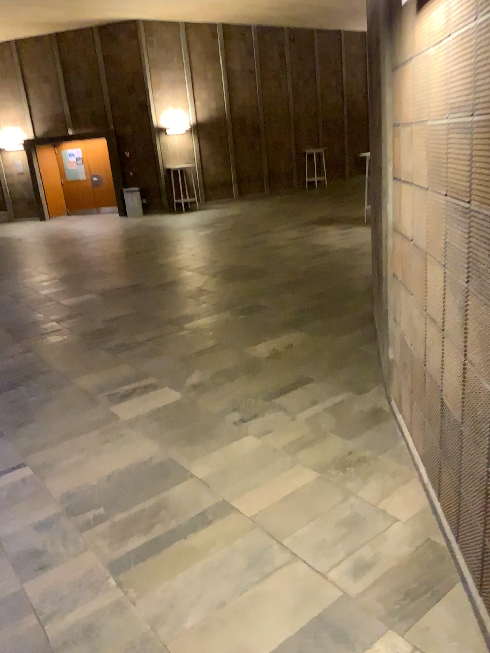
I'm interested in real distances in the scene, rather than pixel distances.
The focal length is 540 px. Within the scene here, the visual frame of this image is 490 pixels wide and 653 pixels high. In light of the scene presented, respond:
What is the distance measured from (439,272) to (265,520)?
4.20 feet

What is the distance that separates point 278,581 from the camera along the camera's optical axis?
2.03 meters

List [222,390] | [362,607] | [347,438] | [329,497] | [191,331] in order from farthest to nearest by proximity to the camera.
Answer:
[191,331] > [222,390] > [347,438] > [329,497] > [362,607]

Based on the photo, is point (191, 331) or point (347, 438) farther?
point (191, 331)

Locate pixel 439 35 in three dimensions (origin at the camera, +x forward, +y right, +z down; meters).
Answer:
(1.75, 0.63, -0.92)

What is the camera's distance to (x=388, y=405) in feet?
10.6

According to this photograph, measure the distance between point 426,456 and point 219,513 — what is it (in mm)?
945

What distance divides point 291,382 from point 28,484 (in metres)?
1.76

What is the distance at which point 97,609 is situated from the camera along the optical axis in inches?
78.0

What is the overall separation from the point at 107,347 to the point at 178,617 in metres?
3.10

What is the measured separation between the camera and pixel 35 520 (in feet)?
8.23

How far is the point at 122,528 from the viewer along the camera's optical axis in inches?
94.6

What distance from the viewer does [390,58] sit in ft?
8.66

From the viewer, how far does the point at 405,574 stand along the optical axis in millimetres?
1999

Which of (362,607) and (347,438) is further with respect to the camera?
(347,438)

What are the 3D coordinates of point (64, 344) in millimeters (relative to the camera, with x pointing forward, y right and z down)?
(4914, -1632, 227)

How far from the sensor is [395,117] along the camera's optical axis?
2516 millimetres

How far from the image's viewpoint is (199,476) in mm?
2746

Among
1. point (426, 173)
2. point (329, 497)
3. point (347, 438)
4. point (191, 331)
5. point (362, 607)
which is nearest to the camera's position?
point (362, 607)

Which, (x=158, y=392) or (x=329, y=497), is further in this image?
(x=158, y=392)

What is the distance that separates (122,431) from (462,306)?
2.20 metres

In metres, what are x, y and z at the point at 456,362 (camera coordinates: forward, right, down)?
(1.85, 0.72, 0.15)

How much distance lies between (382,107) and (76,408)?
106 inches
